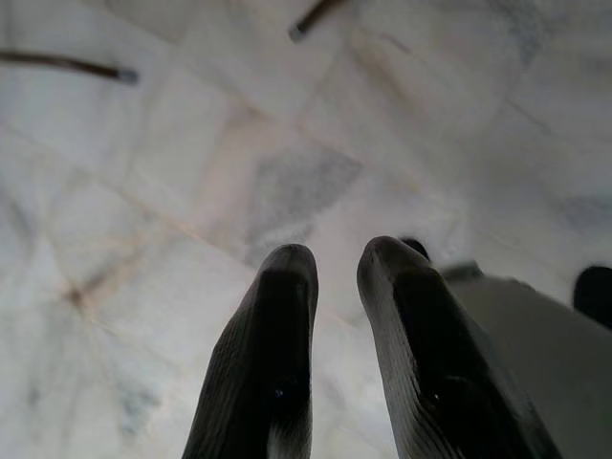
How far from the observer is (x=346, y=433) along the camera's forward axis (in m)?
0.670

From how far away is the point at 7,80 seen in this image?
0.845m

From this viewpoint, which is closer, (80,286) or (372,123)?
(372,123)

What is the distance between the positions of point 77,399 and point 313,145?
0.691 metres

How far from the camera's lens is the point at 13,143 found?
0.836 m

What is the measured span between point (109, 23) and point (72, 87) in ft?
0.523

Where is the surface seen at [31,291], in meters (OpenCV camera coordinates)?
(-0.588, 0.128, 0.808)

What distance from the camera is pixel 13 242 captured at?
0.822 meters

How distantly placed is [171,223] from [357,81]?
428 millimetres

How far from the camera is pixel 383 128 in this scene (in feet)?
2.175

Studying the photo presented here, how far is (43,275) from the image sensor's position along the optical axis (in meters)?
0.804

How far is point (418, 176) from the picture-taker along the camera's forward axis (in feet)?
2.141

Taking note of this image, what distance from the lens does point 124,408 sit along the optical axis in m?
0.753

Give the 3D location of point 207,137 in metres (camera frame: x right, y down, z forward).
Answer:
(-0.193, -0.175, 0.728)

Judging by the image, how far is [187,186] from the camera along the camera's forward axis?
0.731m

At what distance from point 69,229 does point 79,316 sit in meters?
0.183

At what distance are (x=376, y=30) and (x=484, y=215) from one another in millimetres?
367

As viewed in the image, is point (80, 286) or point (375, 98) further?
point (80, 286)

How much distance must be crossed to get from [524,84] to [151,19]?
0.739 meters

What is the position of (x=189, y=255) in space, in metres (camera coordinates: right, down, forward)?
(-0.226, 0.048, 0.723)
